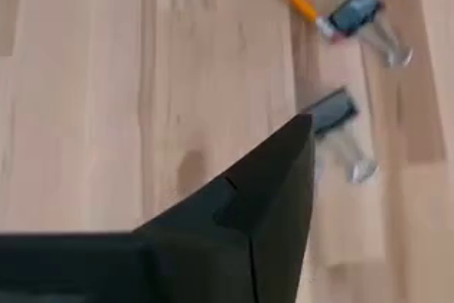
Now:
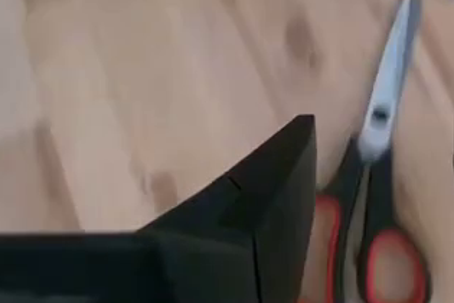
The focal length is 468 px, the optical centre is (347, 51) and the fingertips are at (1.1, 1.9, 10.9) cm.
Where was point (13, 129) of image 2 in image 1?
out of view
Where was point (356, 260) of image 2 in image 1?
out of view
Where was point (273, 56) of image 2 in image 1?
[162, 176]
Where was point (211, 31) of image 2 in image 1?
[116, 132]
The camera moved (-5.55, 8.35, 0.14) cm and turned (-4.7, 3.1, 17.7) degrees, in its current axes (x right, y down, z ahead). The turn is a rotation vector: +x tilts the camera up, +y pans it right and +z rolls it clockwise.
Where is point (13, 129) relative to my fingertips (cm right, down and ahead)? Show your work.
Match in image 1: out of view, so can't triangulate
Depth ~ 27.1 cm
Right of the camera ~ -19.6 cm
Down from the camera ~ 4.6 cm
Offset = (right, down, depth) - fingertips = (-19.6, 4.6, 27.1) - (1.1, 1.9, 10.9) = (-20.7, 2.7, 16.2) cm
If I closed now, would that point be between the fingertips? no
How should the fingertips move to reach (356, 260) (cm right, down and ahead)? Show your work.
Match in image 1: out of view, so can't triangulate
Depth ~ 24.9 cm
Right of the camera = (x - centre x) * depth / focal length = (356 - 347) * 24.9 / 468 = 0.5 cm
Down from the camera = (y - centre y) * depth / focal length = (260 - 51) * 24.9 / 468 = 11.1 cm
Offset = (right, down, depth) - fingertips = (0.5, 11.1, 24.9) - (1.1, 1.9, 10.9) = (-0.6, 9.2, 14.0) cm
If I closed now, would that point be between the fingertips? no
